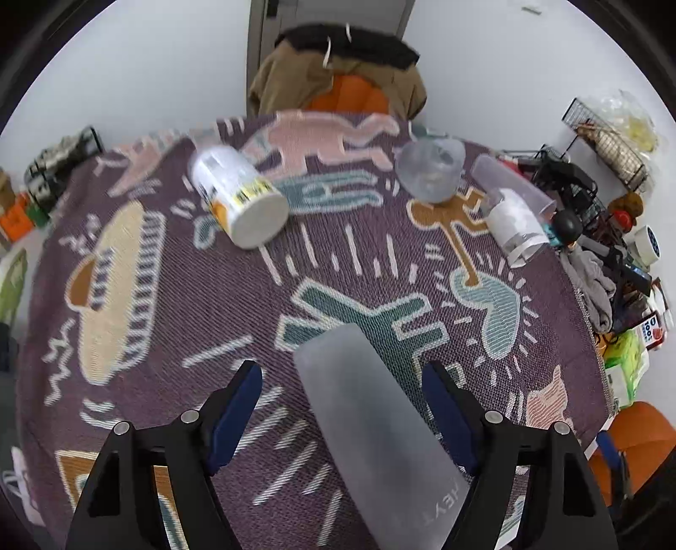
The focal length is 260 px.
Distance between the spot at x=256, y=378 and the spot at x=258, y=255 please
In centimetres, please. About 16.2 cm, straight-line.
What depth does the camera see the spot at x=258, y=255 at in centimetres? I'd say 23.9 cm.
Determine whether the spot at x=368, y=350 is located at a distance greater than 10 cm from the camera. Yes.
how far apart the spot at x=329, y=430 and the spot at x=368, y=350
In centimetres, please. Estimated: 5.8 cm.
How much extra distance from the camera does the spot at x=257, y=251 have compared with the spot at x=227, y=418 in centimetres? The spot at x=257, y=251 is farther by 17.0 cm.
